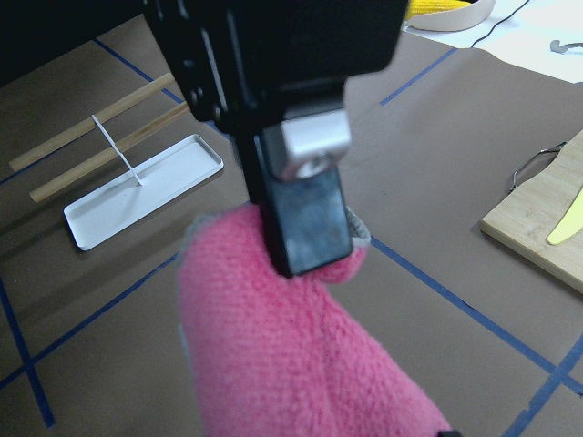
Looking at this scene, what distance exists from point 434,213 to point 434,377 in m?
0.20

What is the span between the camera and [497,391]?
14.77 inches

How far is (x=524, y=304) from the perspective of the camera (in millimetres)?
420

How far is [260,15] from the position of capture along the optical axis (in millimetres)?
123

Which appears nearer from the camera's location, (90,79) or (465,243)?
(465,243)

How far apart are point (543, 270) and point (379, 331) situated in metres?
0.18

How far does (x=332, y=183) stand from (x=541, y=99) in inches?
22.88

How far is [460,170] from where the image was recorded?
1.803 feet

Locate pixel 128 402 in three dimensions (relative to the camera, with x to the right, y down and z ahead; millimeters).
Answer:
(-171, 194, 439)

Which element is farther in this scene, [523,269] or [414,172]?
[414,172]

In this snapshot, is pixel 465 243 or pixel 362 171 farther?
pixel 362 171

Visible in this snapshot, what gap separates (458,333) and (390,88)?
43.0 centimetres

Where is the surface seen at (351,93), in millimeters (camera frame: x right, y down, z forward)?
(99, -209, 711)

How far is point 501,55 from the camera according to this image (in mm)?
861

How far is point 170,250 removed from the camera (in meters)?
0.56

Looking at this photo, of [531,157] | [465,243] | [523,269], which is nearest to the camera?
[523,269]

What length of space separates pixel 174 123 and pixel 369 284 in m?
0.48

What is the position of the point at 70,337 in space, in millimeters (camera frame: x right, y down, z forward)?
(-267, 145, 507)

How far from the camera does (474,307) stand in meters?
0.43

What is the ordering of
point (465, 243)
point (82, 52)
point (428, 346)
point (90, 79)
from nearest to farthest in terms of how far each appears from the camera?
point (428, 346) → point (465, 243) → point (90, 79) → point (82, 52)

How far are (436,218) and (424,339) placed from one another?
15.5 centimetres

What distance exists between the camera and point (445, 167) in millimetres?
557

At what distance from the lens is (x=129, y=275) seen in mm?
550
